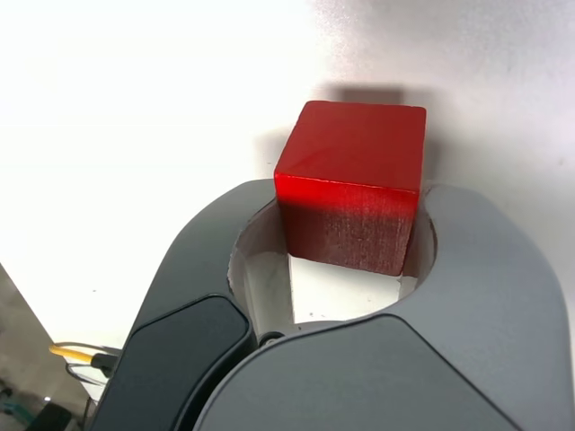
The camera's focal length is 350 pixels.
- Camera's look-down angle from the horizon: 51°
